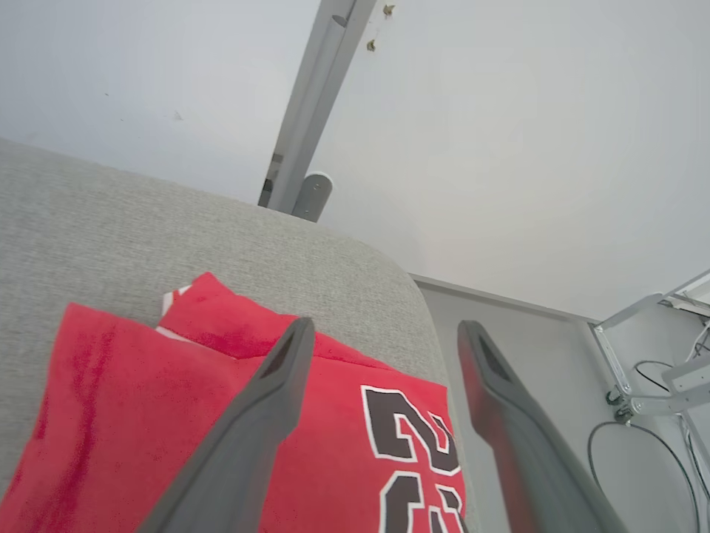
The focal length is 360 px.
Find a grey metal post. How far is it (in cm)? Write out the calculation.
Pixel: (310, 111)
Opposite edges: (292, 92), (332, 108)
Size in pixels = √((332 - 292)² + (108 - 92)²) = 43 px
Real size ≈ 5.0 cm
Depth = focal length · real size / size in pixels = 360 · 5.0 / 43 = 41.9 cm
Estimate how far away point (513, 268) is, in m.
0.77
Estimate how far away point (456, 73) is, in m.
0.45
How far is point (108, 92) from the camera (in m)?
0.35
